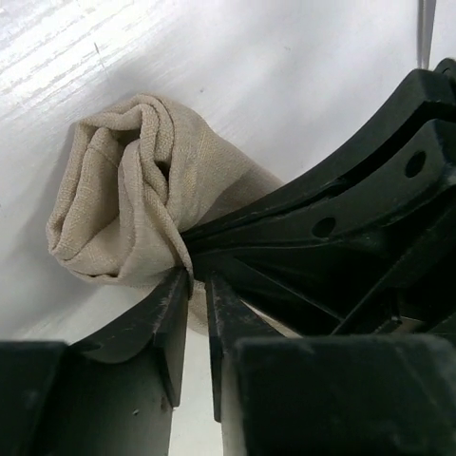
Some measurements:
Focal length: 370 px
Determine whether the cloth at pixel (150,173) is positioned to the right of the gripper in the frame.
Answer:
no
How much more must the gripper move forward for its fingers to be level with the cloth?
Answer:
22mm ahead.
